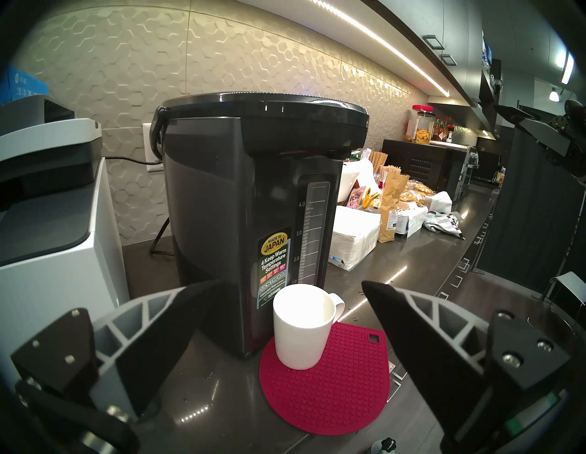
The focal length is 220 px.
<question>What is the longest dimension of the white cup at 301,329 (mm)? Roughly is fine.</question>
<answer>about 114 mm</answer>
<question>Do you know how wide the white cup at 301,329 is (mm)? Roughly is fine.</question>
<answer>about 70 mm</answer>
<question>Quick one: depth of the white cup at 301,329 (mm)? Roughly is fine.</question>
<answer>about 248 mm</answer>
